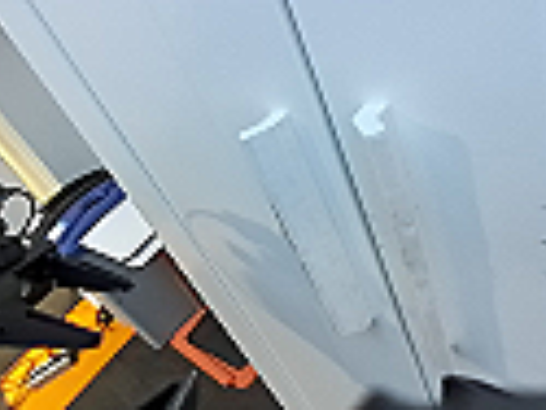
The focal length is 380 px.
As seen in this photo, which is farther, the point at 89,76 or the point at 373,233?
the point at 89,76

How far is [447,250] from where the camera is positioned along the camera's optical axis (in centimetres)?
23.8

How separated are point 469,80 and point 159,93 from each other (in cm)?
25.2

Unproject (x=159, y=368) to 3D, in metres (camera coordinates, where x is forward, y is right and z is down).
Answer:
(1.539, -0.467, 0.674)

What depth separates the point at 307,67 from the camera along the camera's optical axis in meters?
0.218

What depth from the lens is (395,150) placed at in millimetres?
206

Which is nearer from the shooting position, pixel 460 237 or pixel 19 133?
pixel 460 237

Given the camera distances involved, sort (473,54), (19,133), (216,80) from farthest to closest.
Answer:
(19,133) > (216,80) > (473,54)

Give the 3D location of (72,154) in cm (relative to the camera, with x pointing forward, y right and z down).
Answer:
(157.0, -84.8, -21.2)

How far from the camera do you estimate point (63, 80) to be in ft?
1.399

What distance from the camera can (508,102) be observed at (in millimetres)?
164

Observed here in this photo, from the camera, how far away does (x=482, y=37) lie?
0.155 m

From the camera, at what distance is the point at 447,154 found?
198 millimetres

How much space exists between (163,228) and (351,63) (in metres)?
0.417

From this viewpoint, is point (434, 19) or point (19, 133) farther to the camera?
point (19, 133)

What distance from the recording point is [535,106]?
15.9cm

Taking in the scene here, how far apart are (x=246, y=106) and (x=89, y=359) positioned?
6.027 ft

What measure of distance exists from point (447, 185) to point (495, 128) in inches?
1.65

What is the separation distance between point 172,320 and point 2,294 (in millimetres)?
1341

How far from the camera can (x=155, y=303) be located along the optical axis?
1482 mm

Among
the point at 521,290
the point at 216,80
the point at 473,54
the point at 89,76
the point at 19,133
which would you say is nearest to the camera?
the point at 473,54

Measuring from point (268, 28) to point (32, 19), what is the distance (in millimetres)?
311

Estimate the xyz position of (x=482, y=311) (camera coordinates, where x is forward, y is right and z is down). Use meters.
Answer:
(0.253, 0.136, 0.070)
